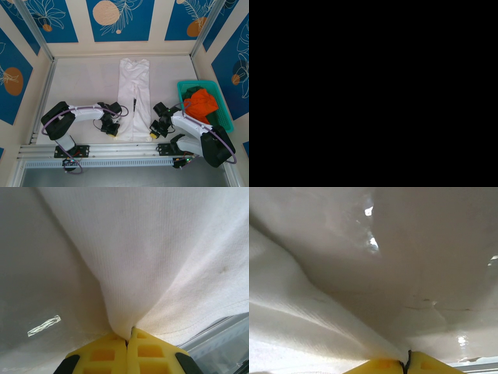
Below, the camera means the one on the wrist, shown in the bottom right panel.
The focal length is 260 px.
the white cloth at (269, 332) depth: 0.103m
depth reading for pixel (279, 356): 0.140m
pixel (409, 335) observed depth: 0.103m
